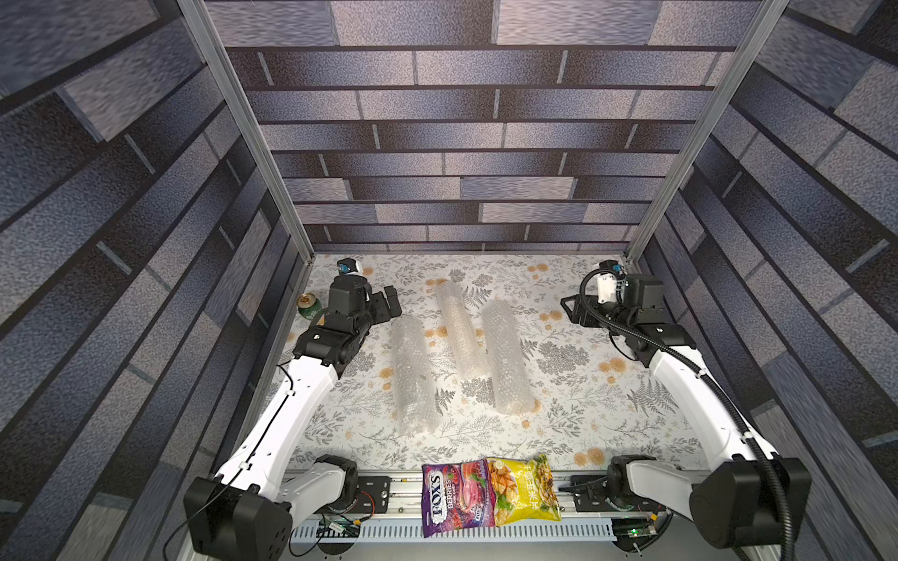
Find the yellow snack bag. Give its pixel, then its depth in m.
(524, 491), 0.724 m
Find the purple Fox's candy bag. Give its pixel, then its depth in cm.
(456, 495), 73.0 cm
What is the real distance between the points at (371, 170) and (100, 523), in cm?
92.3
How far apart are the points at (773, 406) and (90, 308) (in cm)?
126.4
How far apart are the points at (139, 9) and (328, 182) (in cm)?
51.2
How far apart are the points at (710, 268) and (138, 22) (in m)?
1.328
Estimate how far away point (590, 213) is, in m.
1.160
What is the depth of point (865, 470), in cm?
56.0
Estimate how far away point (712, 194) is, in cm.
89.5
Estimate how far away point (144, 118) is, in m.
0.604
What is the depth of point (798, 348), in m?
0.663
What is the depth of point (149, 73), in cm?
61.2
